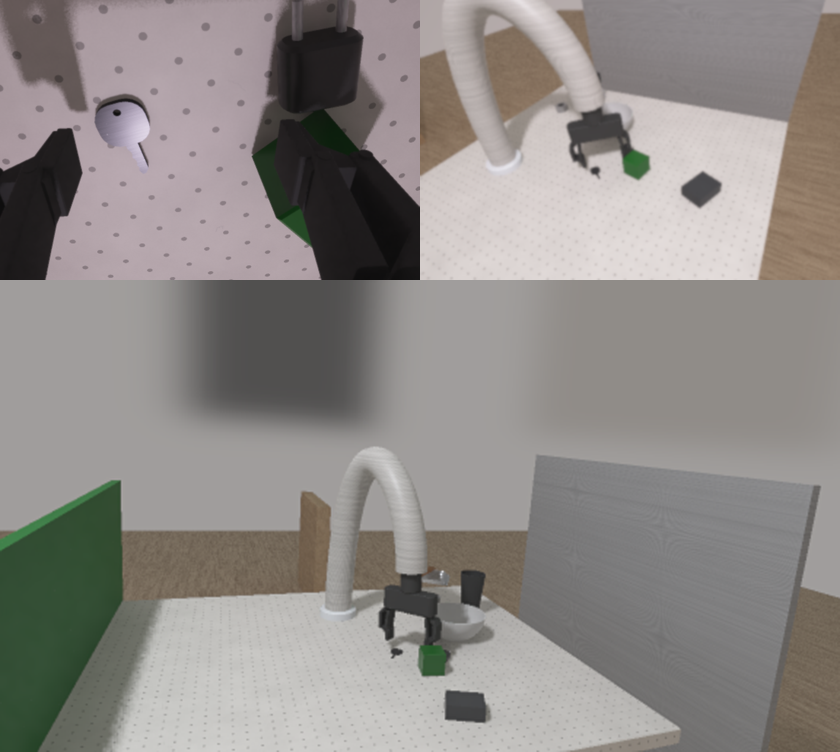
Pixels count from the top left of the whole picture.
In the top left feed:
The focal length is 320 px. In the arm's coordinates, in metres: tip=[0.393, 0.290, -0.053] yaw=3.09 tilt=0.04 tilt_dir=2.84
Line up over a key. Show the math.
Key: pixel (124, 127)
Going straight down, the gripper lands at: (175, 115)
Offset right in the picture ≈ -0.026 m
Offset up in the picture ≈ -0.003 m
Picture right, in the arm's axes = (cos(yaw), sin(yaw)) = (cos(3.09), sin(3.09)) = (-0.999, 0.052)
Picture up, in the arm's axes = (-sin(yaw), cos(yaw)) = (-0.052, -0.999)
Move = offset right × picture right + offset up × picture up = -0.026 × (-0.999, 0.052) + (-0.003) × (-0.052, -0.999) = (0.026, 0.002) m
Goal = tip + move = (0.393, 0.290) + (0.026, 0.002) = (0.419, 0.292) m
Length of the move = √(0.026² + 0.002²) = 0.026 m
Lined up to begin with (within 0.02 m)? 0.026 ≥ 0.02, so no
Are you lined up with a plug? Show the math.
Plug: pixel (319, 62)
Going straight down, the gripper lands at: (175, 115)
Offset right in the picture ≈ 0.061 m
Offset up in the picture ≈ 0.034 m
Picture right, in the arm's axes = (cos(yaw), sin(yaw)) = (cos(3.09), sin(3.09)) = (-0.999, 0.052)
Picture up, in the arm's axes = (-sin(yaw), cos(yaw)) = (-0.052, -0.999)
Move = offset right × picture right + offset up × picture up = 0.061 × (-0.999, 0.052) + 0.034 × (-0.052, -0.999) = (-0.063, -0.031) m
Goal = tip + move = (0.393, 0.290) + (-0.063, -0.031) = (0.330, 0.259) m
Length of the move = √((-0.063)² + (-0.031)²) = 0.070 m
Lined up (within 0.02 m)? 0.070 ≥ 0.02, so no
